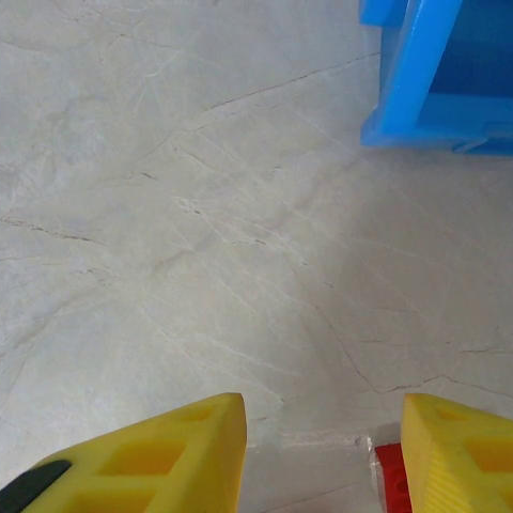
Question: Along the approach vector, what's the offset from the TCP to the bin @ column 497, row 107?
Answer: ~9.1cm

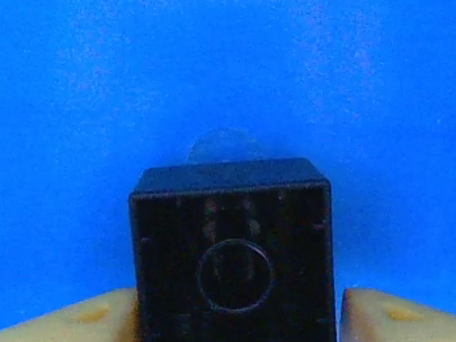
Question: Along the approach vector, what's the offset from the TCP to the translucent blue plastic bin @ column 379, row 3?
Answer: ~3.3cm

